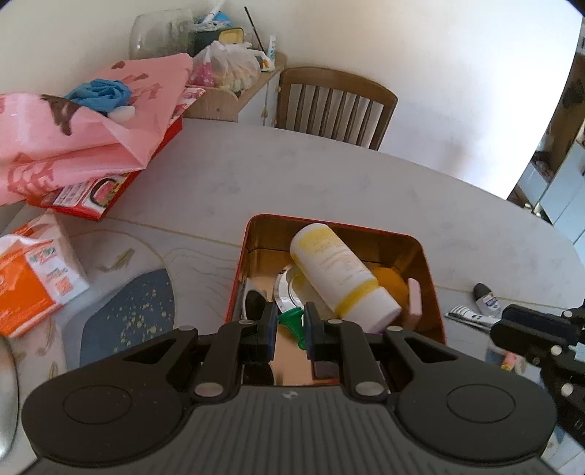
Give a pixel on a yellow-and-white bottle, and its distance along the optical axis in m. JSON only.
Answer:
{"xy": [336, 270], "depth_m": 0.211}

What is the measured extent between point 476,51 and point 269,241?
116.2cm

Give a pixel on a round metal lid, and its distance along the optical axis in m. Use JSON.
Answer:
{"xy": [287, 292], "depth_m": 0.247}

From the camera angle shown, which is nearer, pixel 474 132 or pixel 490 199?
pixel 490 199

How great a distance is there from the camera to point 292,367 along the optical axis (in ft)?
0.750

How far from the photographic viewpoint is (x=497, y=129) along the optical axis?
2.984 ft

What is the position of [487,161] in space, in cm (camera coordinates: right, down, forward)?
(97.4, -40.4, 103.9)

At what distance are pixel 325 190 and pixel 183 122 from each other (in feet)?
1.124

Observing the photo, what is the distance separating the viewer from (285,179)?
41.1 centimetres

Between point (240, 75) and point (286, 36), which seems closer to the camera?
point (240, 75)

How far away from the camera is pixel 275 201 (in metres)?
0.375

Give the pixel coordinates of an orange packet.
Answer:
(29, 278)

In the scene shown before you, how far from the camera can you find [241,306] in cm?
22.2

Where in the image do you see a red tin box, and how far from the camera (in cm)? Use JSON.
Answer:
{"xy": [425, 277], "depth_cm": 24.5}

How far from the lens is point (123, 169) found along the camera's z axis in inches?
8.40

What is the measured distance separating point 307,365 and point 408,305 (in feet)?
0.356

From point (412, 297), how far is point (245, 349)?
0.198 meters

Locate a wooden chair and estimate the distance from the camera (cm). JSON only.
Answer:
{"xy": [339, 80], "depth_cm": 88.4}

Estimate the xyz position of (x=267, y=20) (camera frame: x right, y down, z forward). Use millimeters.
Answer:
(-81, -857, 788)

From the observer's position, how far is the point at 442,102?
906mm

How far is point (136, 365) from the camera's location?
64 millimetres

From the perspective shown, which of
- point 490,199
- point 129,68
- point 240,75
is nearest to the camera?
point 129,68
